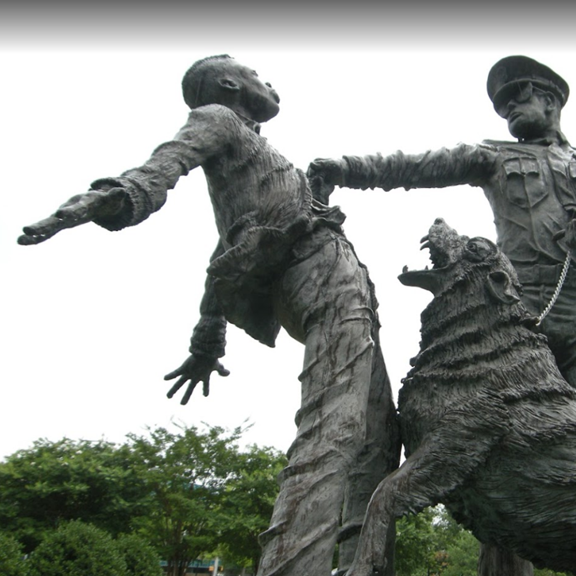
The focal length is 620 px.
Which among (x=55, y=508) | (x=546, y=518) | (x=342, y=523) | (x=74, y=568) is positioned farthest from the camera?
(x=55, y=508)

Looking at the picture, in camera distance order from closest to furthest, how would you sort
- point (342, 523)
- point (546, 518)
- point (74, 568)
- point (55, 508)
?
point (546, 518) < point (342, 523) < point (74, 568) < point (55, 508)

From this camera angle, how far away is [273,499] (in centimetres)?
1684

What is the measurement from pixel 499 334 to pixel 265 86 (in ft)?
6.04

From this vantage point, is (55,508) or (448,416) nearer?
(448,416)

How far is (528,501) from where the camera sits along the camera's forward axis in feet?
7.73

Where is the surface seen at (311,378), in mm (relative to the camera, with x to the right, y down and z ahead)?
(99, 379, 2609)

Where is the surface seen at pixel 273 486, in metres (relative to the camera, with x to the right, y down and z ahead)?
(-0.43, 5.65, 17.70)

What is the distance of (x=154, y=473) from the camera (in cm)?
1811

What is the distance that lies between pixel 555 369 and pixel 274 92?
2.07 m

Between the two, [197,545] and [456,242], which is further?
[197,545]

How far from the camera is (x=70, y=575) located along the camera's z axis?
10148 mm

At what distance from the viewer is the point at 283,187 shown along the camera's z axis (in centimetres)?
299

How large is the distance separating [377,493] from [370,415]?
0.54 metres

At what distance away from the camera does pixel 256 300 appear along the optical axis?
124 inches

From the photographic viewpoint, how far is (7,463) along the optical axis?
56.8 ft

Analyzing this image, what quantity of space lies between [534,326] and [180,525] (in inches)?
684

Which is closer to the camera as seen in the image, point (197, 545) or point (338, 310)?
point (338, 310)

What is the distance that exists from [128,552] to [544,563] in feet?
35.2

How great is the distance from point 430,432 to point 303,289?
0.83 meters

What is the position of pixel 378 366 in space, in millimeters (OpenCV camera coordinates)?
(439, 381, 3023)

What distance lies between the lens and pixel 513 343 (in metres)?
2.66

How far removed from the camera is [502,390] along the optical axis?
8.32 feet
